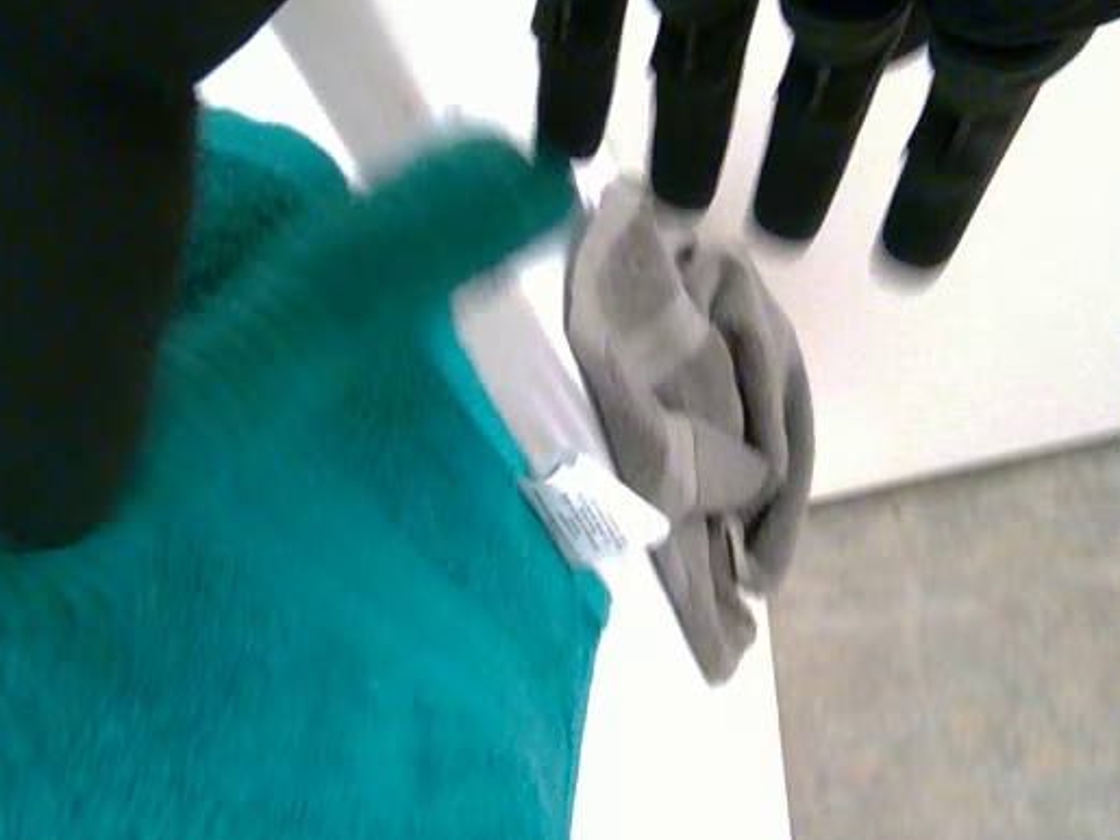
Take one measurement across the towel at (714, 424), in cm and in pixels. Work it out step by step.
Physical size ≈ 26.7 cm
Edges: (622, 182), (776, 586)
Size in pixels = sqrt((776 - 622)^2 + (586 - 182)^2) = 432 px
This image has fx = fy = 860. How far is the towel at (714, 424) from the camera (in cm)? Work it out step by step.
Distance = focal length * physical size / size in pixels = 860 * 26.7 / 432 = 53.2 cm
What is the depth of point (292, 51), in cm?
24.8
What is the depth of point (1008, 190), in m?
0.638
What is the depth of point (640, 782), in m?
0.368
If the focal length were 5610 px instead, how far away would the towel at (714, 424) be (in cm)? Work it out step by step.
Distance = focal length * physical size / size in pixels = 5610 * 26.7 / 432 = 346.7 cm
